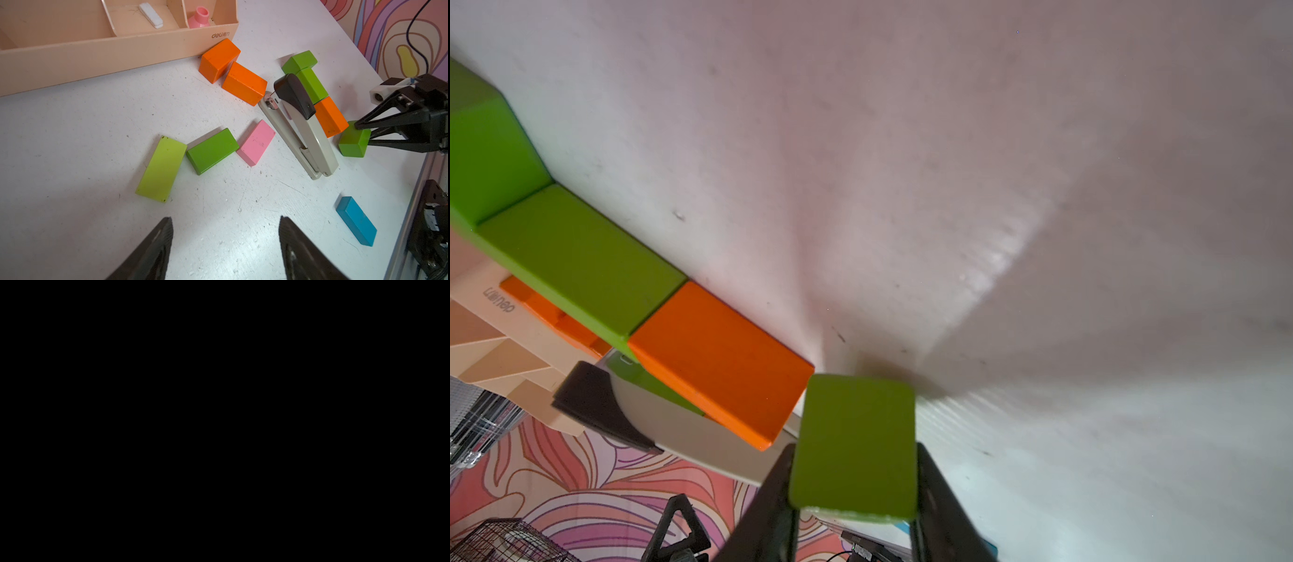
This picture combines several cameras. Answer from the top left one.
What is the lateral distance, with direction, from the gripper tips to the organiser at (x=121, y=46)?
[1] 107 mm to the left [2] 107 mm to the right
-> [1] 107 mm to the left
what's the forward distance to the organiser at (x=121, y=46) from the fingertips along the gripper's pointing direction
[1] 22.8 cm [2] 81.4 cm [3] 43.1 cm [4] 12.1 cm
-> [4] 12.1 cm
